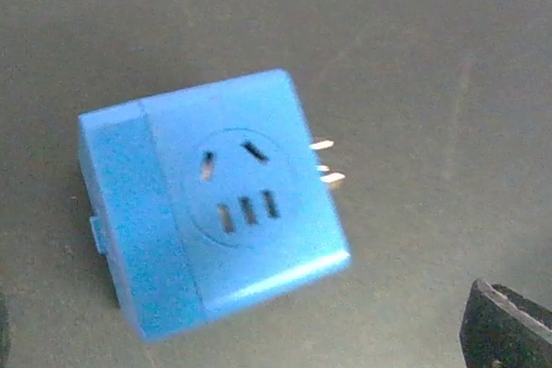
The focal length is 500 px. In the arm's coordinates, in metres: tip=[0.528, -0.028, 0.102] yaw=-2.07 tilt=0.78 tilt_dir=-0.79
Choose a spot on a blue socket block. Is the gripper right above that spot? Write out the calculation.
Blue socket block: pixel (214, 222)
Where the gripper would land: (207, 304)
Gap right in the image: about 0.001 m
Gap up in the image: about 0.020 m
Image right, in the arm's axes = (cos(yaw), sin(yaw)) = (cos(-2.07), sin(-2.07)) = (-0.479, -0.878)
Image up, in the arm's axes = (-sin(yaw), cos(yaw)) = (0.878, -0.479)
Move = gap right * image right + gap up * image up = 0.001 * (-0.479, -0.878) + 0.020 * (0.878, -0.479) = (0.017, -0.010) m
Target = tip + move = (0.528, -0.028) + (0.017, -0.010) = (0.545, -0.038) m
Length of the move = sqrt(0.017^2 + (-0.010)^2) = 0.01972 m
Lined up (within 0.02 m)? 0.01972 < 0.02, so yes
